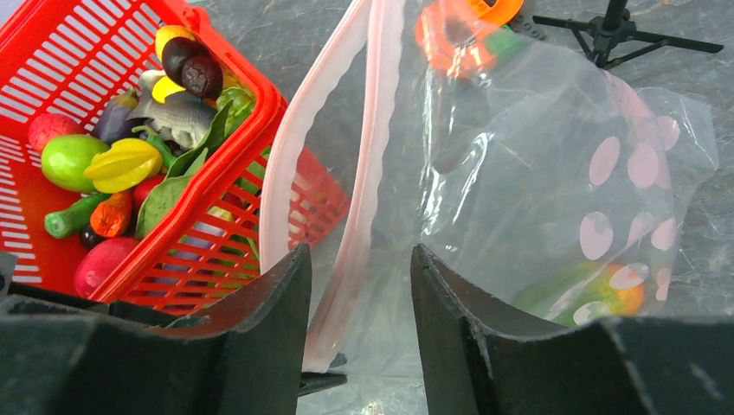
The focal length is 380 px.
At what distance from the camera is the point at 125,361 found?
38 millimetres

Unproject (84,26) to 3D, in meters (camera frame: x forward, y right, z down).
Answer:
(0.494, -0.375, -0.244)

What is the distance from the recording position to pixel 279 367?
0.089 metres

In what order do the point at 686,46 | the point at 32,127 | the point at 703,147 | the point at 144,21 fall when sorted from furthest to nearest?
1. the point at 144,21
2. the point at 32,127
3. the point at 686,46
4. the point at 703,147

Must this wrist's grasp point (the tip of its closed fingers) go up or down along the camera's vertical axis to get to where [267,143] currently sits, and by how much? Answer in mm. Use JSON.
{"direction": "up", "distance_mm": 63}

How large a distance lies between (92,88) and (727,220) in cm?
77.7

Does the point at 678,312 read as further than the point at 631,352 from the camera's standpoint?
Yes

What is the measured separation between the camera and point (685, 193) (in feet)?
1.142

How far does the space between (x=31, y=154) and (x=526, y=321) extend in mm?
662

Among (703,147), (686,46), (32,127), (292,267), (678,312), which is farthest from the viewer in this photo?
(32,127)

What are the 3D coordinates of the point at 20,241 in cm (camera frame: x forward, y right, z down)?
(38.7, -36.0, 3.4)

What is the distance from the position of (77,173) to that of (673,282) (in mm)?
665

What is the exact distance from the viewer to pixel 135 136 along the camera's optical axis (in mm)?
546

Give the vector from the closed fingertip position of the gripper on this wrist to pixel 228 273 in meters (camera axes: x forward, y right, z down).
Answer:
(0.219, -0.134, 0.047)

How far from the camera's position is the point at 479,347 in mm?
61

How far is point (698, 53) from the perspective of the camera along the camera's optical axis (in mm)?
386

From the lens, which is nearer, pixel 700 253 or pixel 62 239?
pixel 700 253

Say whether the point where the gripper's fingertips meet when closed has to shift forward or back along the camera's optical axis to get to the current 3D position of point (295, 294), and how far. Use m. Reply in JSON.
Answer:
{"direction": "back", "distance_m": 0.041}

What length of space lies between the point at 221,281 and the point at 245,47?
1.513 feet

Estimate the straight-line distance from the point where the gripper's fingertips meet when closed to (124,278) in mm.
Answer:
194

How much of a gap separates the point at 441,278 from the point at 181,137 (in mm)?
457

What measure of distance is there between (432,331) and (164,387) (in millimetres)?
71

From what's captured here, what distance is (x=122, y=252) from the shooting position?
0.375 metres

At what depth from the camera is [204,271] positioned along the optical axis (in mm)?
344

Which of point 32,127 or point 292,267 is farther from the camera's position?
point 32,127

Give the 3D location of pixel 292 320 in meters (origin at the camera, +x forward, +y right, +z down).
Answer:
(0.103, -0.020, 0.031)

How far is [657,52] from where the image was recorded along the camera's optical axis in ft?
1.315
